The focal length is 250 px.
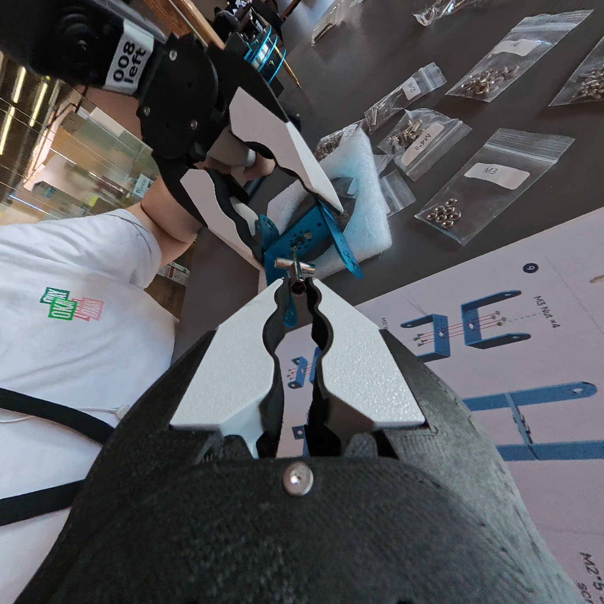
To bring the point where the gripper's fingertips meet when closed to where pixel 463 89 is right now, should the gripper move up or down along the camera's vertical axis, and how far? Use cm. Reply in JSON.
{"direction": "up", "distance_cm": 13.6}

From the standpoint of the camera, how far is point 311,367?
0.169m

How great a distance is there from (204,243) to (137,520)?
15.35 inches

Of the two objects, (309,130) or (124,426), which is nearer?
(124,426)

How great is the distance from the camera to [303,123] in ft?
1.087

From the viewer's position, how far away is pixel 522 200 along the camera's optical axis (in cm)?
12.8

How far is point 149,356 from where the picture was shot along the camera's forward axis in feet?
0.964

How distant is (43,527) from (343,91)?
1.605ft

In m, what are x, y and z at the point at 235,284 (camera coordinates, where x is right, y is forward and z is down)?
(-0.074, 0.281, -0.020)

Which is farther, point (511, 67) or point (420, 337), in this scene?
point (511, 67)

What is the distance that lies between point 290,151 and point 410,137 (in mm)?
96

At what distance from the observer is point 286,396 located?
173mm

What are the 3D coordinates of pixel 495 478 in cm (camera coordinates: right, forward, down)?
(4.1, 5.3, 3.7)

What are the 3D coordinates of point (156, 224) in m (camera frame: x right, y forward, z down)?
(-0.227, 0.394, -0.120)

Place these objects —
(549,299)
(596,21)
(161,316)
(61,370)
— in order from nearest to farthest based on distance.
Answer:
(549,299), (596,21), (61,370), (161,316)

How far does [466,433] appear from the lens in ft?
0.202

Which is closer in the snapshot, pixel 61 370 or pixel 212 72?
pixel 212 72

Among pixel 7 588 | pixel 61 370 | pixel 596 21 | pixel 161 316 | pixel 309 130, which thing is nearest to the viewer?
pixel 596 21

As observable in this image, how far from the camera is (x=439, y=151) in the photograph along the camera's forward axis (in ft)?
0.556

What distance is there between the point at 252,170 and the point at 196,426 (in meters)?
0.236

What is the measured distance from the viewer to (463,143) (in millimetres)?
162

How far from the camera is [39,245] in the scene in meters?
0.291

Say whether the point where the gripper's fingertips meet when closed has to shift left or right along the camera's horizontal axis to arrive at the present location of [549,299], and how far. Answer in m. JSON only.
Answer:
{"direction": "right", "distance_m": 0.104}

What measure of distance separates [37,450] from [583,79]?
1.425 feet

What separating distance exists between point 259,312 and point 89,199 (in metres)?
3.327

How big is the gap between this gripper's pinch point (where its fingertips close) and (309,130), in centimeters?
25.5

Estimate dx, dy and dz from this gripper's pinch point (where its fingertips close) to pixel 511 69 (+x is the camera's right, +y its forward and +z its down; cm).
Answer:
(13.4, 0.7, -13.3)
